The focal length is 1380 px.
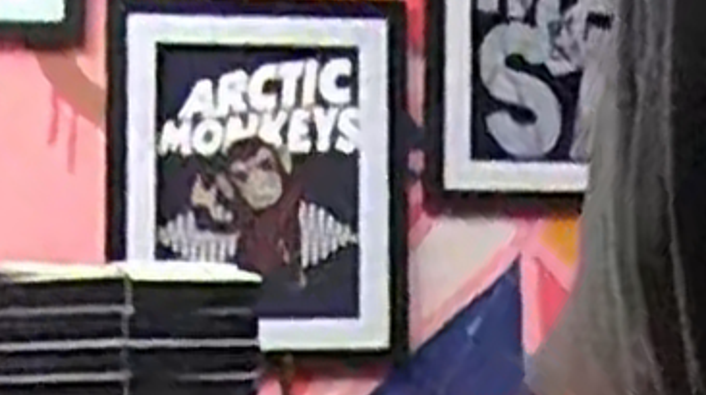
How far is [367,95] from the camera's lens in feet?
6.68

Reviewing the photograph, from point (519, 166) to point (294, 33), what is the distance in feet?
1.30

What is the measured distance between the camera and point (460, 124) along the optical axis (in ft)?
6.72

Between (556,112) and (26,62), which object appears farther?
(556,112)

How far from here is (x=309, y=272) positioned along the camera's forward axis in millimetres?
2003

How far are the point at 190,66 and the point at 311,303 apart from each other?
386 millimetres

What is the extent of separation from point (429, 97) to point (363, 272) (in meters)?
0.28

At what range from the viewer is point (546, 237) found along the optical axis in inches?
81.28

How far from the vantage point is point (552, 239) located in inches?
81.14

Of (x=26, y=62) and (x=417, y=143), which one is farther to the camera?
(x=417, y=143)

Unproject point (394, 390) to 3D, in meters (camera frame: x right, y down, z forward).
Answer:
(0.060, 0.282, 2.037)

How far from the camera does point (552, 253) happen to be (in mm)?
2048

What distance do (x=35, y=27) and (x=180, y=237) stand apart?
35.8 cm

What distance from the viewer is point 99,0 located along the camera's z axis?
1898 mm

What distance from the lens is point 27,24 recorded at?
6.143 ft

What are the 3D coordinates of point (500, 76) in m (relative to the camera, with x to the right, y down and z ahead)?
(0.219, -0.181, 2.070)

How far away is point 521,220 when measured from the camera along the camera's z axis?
2073 mm

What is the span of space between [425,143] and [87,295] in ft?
3.01

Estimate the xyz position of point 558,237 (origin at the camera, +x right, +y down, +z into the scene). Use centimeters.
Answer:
(30.2, 5.9, 205.5)

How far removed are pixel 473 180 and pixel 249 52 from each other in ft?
1.26
